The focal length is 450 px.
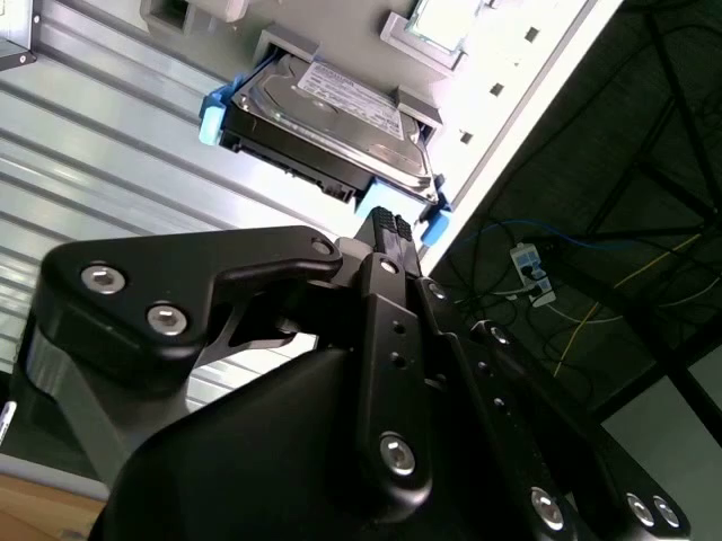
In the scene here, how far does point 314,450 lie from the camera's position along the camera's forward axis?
0.224 ft

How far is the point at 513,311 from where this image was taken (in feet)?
4.795

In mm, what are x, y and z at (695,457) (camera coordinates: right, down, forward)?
(1085, 611, 1426)

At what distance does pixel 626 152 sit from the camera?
115.8 cm

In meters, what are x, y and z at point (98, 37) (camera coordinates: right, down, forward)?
(-0.183, -0.162, 0.309)

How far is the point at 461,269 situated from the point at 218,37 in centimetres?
118.0

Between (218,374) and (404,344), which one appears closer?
(404,344)

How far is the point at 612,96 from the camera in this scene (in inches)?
42.77

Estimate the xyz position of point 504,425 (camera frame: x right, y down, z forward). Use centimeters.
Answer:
(2.6, 2.8, 8.0)

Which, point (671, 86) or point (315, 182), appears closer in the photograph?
point (315, 182)

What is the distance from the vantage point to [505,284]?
1413 millimetres

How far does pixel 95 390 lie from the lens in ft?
0.222

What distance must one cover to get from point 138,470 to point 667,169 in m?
1.430

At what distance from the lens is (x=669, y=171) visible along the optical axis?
1.176 meters

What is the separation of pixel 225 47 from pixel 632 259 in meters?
1.388

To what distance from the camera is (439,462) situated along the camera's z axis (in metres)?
0.077

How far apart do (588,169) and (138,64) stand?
3.840 feet

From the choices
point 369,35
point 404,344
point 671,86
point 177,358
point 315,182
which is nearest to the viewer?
point 177,358

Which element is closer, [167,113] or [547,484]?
[547,484]

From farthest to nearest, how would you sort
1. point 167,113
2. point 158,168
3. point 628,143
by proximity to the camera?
point 628,143 > point 158,168 > point 167,113

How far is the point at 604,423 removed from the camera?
5.676 ft

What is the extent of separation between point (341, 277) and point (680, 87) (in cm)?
119.9

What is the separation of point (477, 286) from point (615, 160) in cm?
52.4
